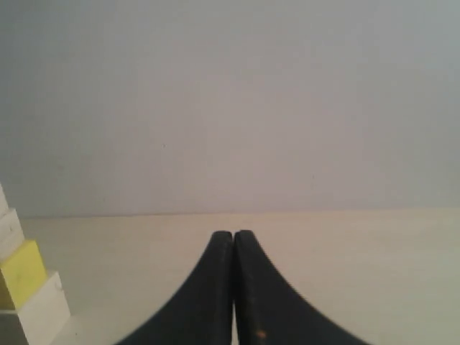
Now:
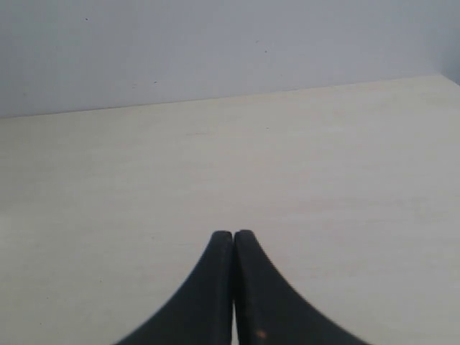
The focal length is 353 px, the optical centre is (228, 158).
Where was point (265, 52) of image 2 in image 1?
[312, 174]
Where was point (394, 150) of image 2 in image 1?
[437, 287]
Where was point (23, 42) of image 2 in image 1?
[110, 157]
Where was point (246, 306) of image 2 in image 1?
on the gripper
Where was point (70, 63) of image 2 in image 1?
[144, 175]
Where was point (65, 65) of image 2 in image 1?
[140, 176]
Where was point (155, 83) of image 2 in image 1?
[213, 194]
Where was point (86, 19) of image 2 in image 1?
[163, 142]
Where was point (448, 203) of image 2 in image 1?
out of view
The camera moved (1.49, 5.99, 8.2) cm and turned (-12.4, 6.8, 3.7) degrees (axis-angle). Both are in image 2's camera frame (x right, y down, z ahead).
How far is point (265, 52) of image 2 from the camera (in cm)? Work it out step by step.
Match in image 1: (312, 174)
Lens distortion: small
Corrected for the turn = (312, 174) rotated by (12.4, -6.8, -3.7) degrees = (268, 93)
Shift in y = 93 - 52 = 41 px
Pixels from centre = 93 - 158 = -65 px
Depth = (focal length · move down - pixels from centre · move ahead) / shift = (353 · 5.99 - (-65) · 8.2) / 41 = (2114.47 - (-533)) / 41 = 2647.47 / 41 = 64.6 cm
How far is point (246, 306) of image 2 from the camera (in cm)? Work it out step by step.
Match in image 1: it moves with the camera, so can't triangulate
Depth by eye ≈ 7.6 cm
